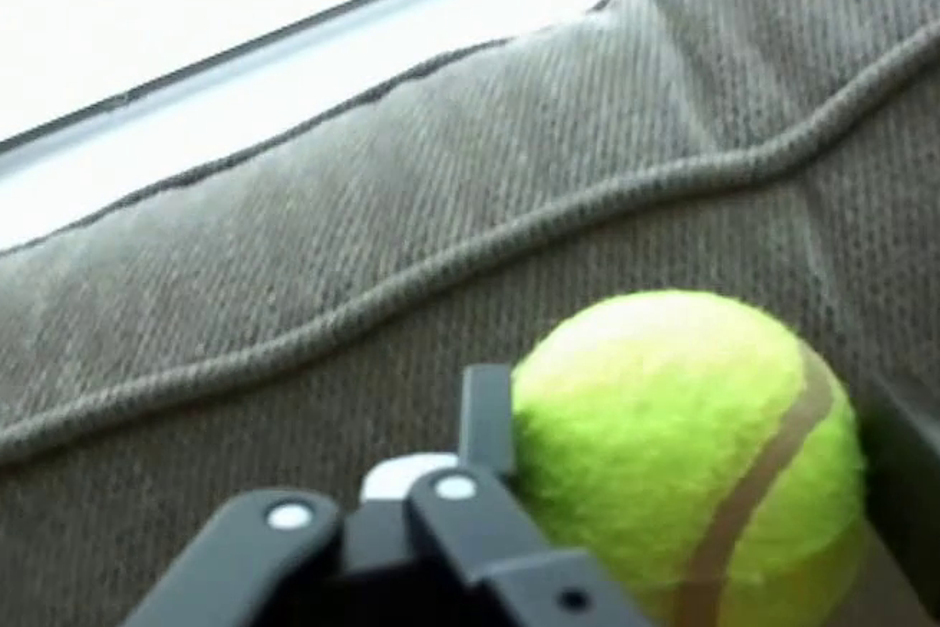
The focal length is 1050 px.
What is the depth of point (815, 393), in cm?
16.1
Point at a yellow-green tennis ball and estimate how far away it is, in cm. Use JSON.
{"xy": [683, 408], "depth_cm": 15.5}
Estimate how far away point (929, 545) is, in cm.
13.8
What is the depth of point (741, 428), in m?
0.15
